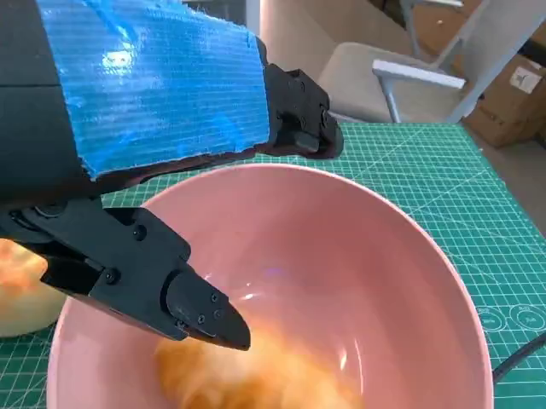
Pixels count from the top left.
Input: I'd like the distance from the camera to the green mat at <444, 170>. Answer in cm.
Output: about 38.4 cm
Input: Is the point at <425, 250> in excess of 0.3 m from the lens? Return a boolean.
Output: false
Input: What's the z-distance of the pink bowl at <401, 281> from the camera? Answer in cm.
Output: about 21.1 cm
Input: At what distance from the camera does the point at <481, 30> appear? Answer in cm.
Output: about 92.1 cm
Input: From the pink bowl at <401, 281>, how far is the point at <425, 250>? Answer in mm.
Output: about 29 mm
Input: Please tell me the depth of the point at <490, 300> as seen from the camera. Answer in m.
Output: about 0.276 m
